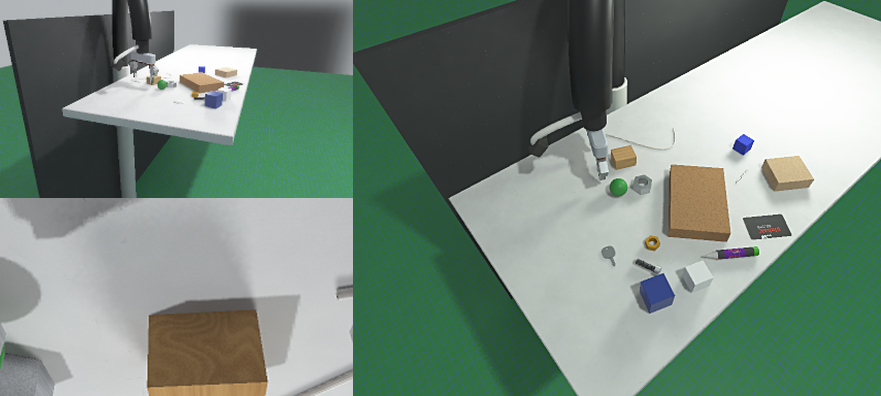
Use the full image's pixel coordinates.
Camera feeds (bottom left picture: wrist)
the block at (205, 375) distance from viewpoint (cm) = 16
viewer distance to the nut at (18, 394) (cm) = 19
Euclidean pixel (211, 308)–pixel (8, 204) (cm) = 8
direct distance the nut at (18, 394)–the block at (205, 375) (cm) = 8
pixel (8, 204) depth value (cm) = 13
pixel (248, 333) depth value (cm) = 17
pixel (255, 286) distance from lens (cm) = 17
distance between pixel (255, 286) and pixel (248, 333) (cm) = 2
